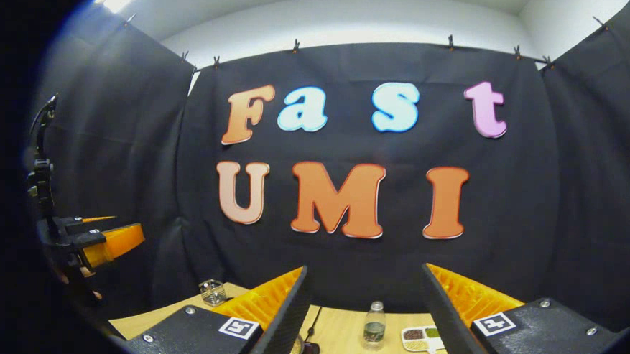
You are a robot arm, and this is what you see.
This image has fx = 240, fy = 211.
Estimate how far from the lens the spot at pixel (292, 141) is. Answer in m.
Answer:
~0.907 m.
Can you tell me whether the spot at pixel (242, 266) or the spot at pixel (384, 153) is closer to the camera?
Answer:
The spot at pixel (384, 153).
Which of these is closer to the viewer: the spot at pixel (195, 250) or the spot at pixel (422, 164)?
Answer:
The spot at pixel (422, 164).
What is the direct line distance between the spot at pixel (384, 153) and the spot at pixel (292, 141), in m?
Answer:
~0.369 m.
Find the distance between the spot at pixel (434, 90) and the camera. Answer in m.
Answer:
~0.730 m.
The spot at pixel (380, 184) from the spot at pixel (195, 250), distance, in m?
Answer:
~1.006 m.
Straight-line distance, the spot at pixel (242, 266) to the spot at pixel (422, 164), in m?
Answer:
~0.921 m.
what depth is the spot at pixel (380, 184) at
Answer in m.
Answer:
~0.773 m.
